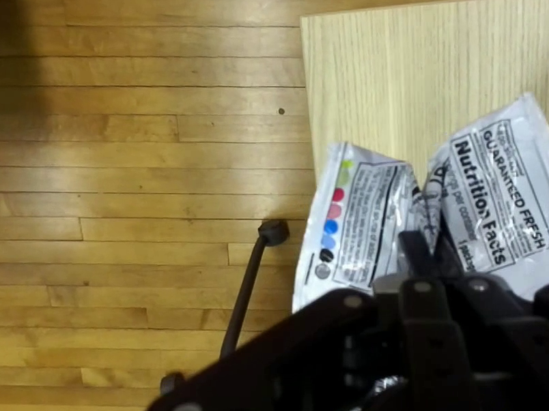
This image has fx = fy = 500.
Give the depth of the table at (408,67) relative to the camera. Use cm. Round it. About 31 centimeters.
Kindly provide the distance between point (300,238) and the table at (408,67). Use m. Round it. Around 0.84 meters, point to point.
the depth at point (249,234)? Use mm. The depth is 1152 millimeters.
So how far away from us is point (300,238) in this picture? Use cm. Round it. Roughly 113 centimeters.
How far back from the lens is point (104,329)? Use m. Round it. Roughly 1.28 meters.
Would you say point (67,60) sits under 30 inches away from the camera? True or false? false
